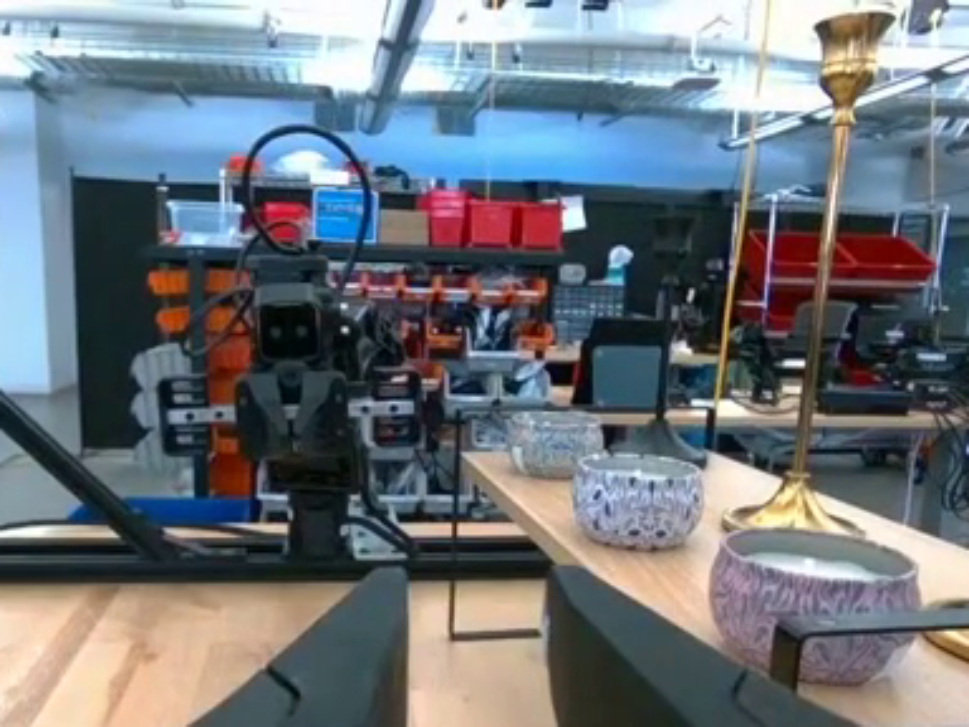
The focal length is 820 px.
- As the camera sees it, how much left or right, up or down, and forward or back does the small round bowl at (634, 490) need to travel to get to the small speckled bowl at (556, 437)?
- 8mm to the left, 28mm up, 142mm forward
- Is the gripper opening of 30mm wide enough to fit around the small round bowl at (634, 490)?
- No
